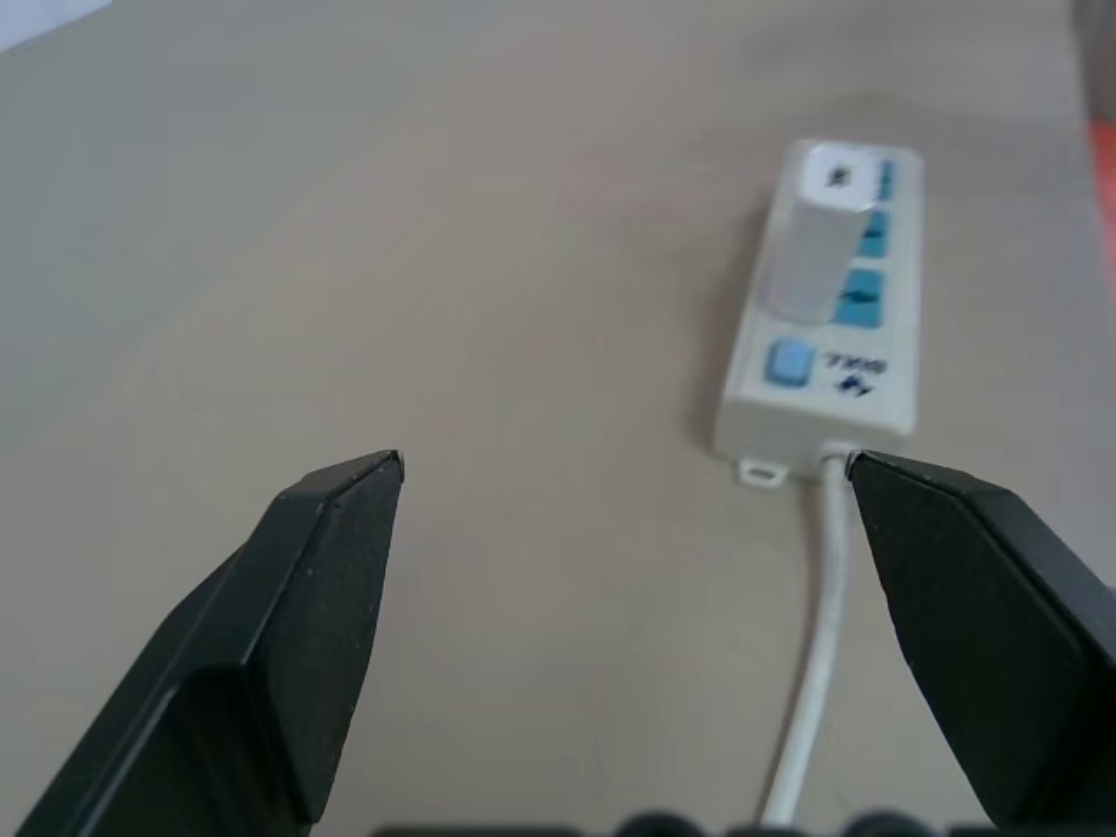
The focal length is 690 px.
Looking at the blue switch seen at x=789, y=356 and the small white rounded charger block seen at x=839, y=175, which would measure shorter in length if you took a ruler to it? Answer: the blue switch
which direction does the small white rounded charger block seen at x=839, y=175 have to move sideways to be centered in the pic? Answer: left
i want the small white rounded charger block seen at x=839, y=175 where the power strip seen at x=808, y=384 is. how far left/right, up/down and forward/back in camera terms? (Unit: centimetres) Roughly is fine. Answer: 1 cm to the left, then 6 cm down, then 1 cm forward
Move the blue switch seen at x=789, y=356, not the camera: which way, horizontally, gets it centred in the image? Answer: left
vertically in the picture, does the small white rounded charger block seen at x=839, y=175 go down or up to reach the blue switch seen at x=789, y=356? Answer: down
